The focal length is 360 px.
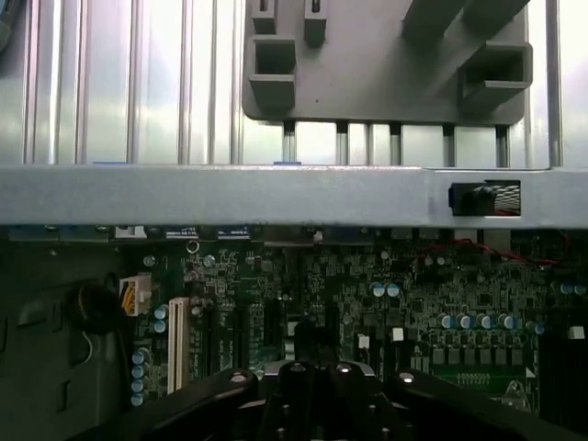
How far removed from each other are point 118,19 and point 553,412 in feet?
1.37

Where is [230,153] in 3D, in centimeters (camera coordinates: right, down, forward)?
(-4.7, -5.3, 27.0)

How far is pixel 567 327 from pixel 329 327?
0.514 feet

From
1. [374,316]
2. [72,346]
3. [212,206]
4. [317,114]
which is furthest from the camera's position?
[317,114]

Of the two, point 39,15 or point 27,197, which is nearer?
point 27,197

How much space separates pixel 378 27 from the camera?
26.8 cm

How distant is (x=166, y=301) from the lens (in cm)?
24.6

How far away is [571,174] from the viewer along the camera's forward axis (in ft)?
0.32

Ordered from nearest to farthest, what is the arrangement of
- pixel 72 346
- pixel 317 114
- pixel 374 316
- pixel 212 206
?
pixel 212 206 < pixel 72 346 < pixel 374 316 < pixel 317 114

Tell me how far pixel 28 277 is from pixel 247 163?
159 millimetres

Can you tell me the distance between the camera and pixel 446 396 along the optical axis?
91 mm

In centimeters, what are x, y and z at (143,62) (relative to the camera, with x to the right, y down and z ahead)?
(-11.4, -12.3, 27.3)

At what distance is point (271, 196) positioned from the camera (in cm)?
9.8

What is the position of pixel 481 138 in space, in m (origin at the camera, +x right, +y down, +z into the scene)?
(0.141, -0.065, 0.269)

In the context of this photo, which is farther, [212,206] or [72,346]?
[72,346]

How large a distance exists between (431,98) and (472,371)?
7.64 inches

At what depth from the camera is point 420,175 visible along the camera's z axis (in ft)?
0.32

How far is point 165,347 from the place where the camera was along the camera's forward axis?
242 mm

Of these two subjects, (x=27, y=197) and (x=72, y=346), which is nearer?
(x=27, y=197)

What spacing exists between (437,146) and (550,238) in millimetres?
99

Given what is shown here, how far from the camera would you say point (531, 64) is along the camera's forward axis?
0.740 ft

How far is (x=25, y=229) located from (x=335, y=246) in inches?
6.78

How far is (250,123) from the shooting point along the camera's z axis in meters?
0.27
